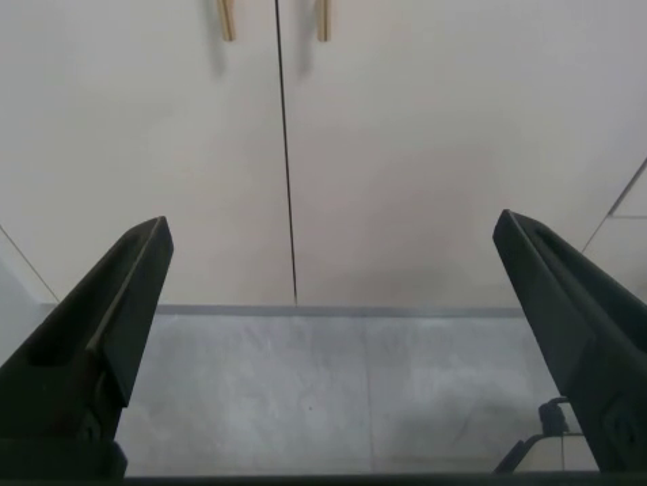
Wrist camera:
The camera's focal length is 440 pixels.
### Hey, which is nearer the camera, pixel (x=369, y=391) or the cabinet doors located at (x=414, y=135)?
The cabinet doors located at (x=414, y=135)

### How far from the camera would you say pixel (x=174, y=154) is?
43.5 cm

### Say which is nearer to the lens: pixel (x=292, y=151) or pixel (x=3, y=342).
Pixel (x=292, y=151)

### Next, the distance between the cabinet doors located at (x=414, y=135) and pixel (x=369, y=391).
43.3 cm

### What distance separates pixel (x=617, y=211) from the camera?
50.6 cm

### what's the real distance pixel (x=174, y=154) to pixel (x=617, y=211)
48.3 cm

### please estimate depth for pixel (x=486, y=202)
49.1 cm

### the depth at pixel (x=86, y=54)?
36.2 cm

